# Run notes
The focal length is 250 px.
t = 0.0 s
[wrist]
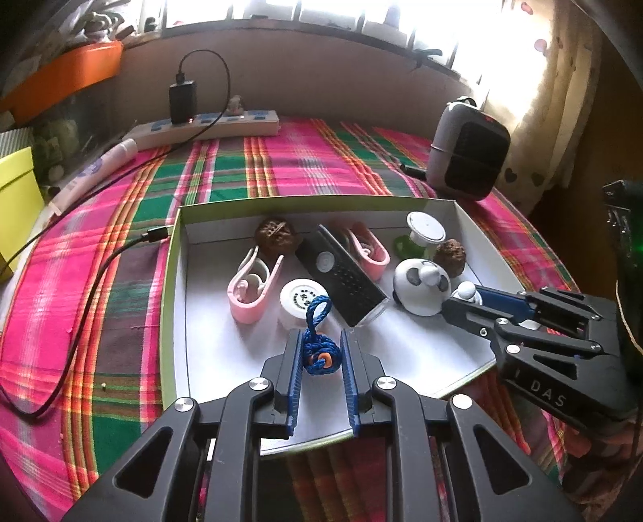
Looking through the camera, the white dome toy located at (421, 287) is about 15.6 cm away.
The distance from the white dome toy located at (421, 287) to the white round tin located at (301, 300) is 8.0 cm.
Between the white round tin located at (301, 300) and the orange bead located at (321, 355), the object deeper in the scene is the white round tin.
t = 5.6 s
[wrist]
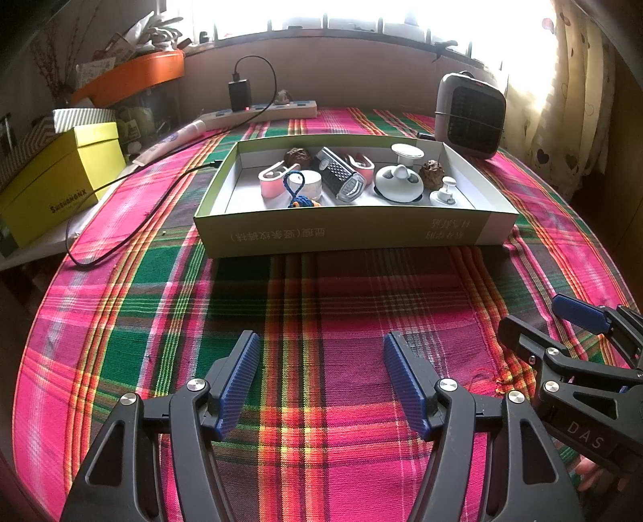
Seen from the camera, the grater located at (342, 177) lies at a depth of 19.1 cm.
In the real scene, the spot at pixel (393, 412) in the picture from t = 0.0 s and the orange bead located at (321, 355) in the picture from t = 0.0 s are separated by 4.8 cm, point to point.
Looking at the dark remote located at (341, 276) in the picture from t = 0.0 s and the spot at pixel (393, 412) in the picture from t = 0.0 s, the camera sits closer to the spot at pixel (393, 412) in the picture from t = 0.0 s.
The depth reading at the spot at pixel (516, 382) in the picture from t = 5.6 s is 10.2 cm.
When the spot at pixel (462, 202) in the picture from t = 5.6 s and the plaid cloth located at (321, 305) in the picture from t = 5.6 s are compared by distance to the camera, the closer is the plaid cloth located at (321, 305) in the picture from t = 5.6 s.
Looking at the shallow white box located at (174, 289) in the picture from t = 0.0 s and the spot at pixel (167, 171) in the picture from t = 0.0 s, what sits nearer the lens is the shallow white box located at (174, 289) in the picture from t = 0.0 s.
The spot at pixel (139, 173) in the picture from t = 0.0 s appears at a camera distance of 22.6 cm.
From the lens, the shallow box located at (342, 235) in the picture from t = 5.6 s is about 15.4 cm away.
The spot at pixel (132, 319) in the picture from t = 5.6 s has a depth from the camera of 13.0 cm.
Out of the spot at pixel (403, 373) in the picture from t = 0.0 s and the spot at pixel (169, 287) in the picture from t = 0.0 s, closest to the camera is the spot at pixel (169, 287) in the picture from t = 0.0 s.
